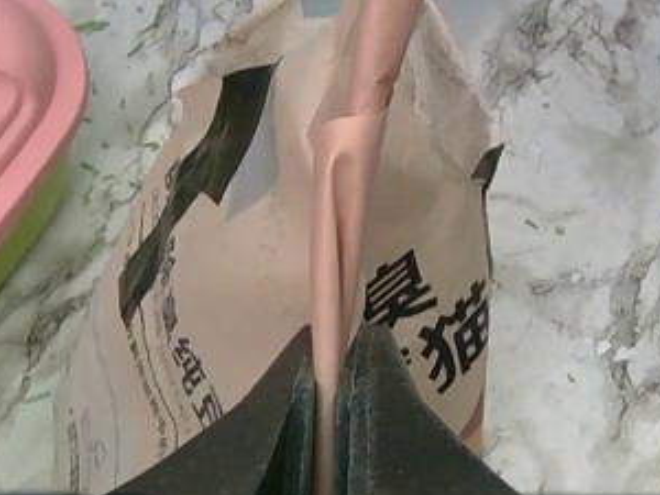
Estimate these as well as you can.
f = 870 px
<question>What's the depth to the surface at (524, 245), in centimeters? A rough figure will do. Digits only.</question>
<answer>43</answer>
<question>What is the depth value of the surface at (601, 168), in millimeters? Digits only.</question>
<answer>458</answer>
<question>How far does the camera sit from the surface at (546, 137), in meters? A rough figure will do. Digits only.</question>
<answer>0.47</answer>
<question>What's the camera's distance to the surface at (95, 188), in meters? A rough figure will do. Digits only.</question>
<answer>0.44</answer>
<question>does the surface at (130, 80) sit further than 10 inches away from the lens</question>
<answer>Yes.</answer>
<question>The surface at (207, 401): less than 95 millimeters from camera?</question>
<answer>No.</answer>
